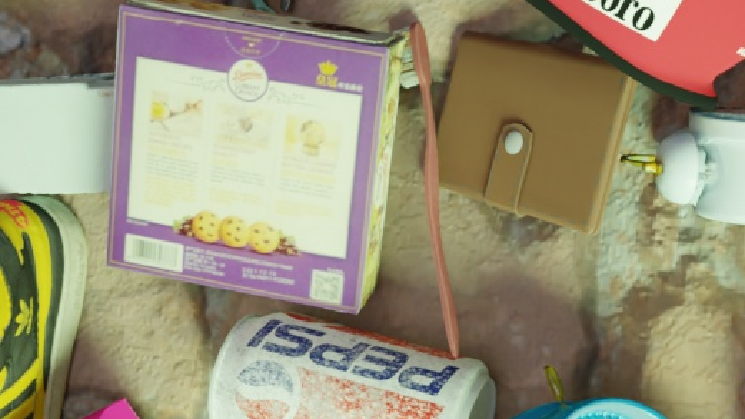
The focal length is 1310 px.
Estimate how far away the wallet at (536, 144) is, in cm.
66.9
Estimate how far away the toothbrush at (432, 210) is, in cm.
68.9
